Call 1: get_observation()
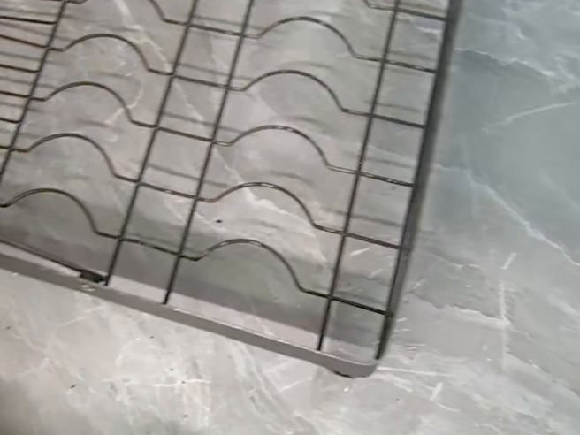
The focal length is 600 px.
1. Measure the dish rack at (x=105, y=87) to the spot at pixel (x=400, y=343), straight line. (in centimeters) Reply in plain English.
24.5 cm or so.
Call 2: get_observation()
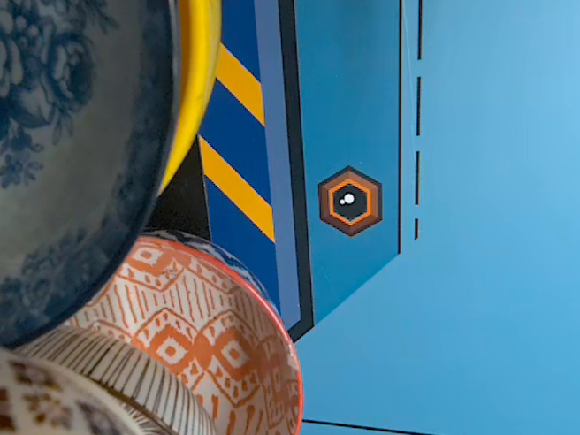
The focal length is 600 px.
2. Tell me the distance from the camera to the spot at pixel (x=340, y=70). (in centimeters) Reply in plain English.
Somewhere near 38.9 cm.
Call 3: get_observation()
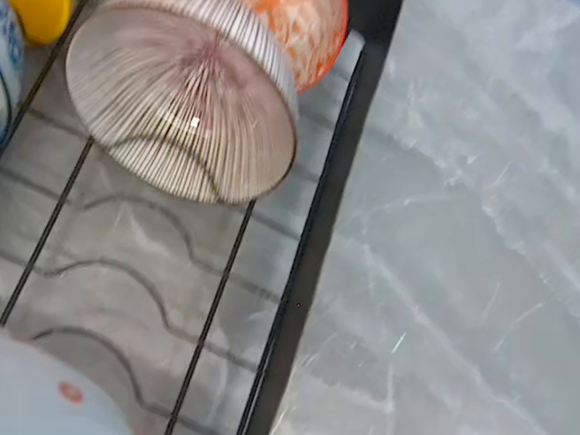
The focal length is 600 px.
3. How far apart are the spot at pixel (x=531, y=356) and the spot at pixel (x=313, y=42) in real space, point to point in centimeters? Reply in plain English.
My estimate is 21.9 cm.
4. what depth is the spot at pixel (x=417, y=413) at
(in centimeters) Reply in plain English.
Around 33.8 cm.
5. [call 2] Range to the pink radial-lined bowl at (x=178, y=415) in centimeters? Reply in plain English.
The camera is 13.5 cm from the pink radial-lined bowl at (x=178, y=415).
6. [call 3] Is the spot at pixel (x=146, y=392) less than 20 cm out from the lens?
No
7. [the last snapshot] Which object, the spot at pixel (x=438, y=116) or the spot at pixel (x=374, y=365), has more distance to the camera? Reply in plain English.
The spot at pixel (x=438, y=116), by depth.
